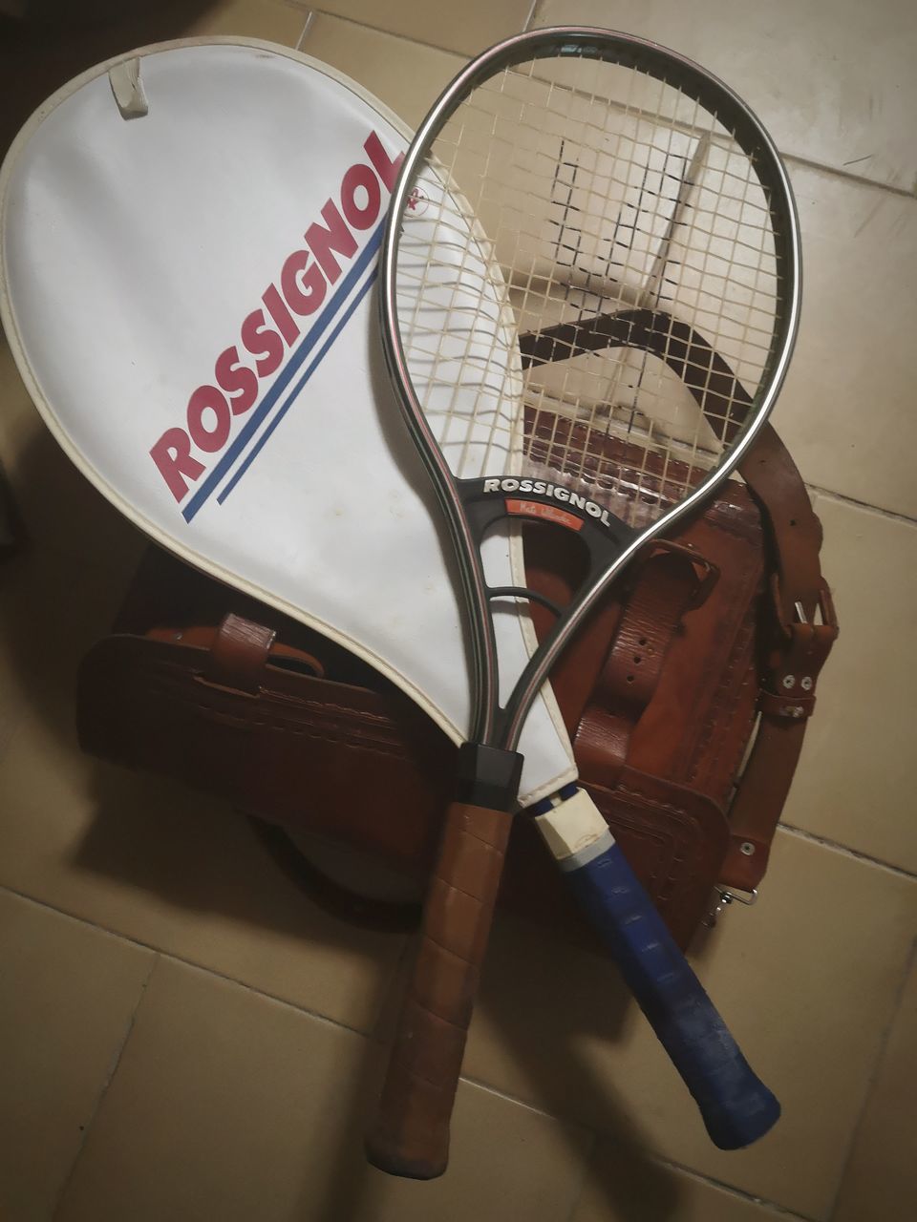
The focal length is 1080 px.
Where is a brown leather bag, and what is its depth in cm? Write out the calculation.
Location: (615, 698)
Opposite edges: (83, 728), (811, 685)
Apparent span = sqrt((811 - 83)^2 + (728 - 685)^2) = 729 px
Actual span: about 42.6 cm
Distance from the camera = focal length * actual span / apparent span = 1080 * 42.6 / 729 = 63.1 cm
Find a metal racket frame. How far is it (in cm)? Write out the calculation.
Location: (467, 490)
Opposite edges: (487, 745), (643, 40)
Apparent span = sqrt((643 - 487)^2 + (745 - 40)^2) = 722 px
Actual span: about 39.5 cm
Distance from the camera = focal length * actual span / apparent span = 1080 * 39.5 / 722 = 59.1 cm
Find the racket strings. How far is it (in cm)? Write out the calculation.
Location: (588, 258)
Opposite edges: (566, 60), (614, 511)
Apparent span = sqrt((614 - 566)^2 + (511 - 60)^2) = 454 px
Actual span: about 31.2 cm
Distance from the camera = focal length * actual span / apparent span = 1080 * 31.2 / 454 = 74.2 cm
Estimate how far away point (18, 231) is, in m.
0.597
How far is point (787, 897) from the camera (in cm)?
73.4
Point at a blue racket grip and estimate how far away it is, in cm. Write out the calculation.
Location: (669, 994)
Opposite edges: (559, 808), (755, 1140)
Apparent span = sqrt((755 - 559)^2 + (1140 - 808)^2) = 386 px
Actual span: about 20.6 cm
Distance from the camera = focal length * actual span / apparent span = 1080 * 20.6 / 386 = 57.6 cm
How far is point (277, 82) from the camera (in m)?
0.612
